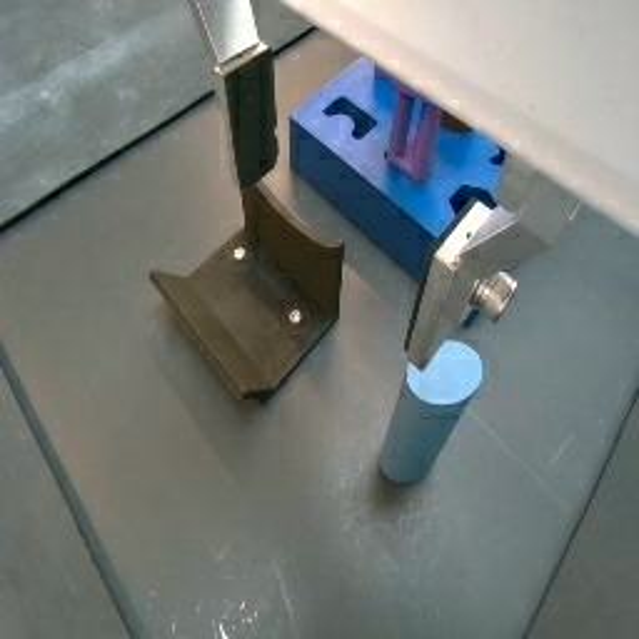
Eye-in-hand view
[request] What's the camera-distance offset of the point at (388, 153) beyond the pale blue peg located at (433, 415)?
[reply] 0.146 metres
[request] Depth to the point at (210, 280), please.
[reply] 0.353 metres
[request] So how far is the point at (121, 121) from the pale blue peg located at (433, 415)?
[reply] 0.432 metres
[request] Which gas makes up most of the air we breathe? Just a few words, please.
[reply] Nitrogen
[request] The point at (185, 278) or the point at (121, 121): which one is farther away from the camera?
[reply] The point at (121, 121)
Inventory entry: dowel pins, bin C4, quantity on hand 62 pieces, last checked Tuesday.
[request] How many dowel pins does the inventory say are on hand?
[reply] 62 pieces
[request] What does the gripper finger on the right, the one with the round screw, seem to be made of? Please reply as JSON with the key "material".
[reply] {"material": "metal"}
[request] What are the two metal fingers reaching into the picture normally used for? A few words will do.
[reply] Gripping and picking up objects
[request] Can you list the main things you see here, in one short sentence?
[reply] There is a light blue cylinder, a dark angled holder, a blue block with shaped holes, a purple piece and two gripper fingers on a grey surface.
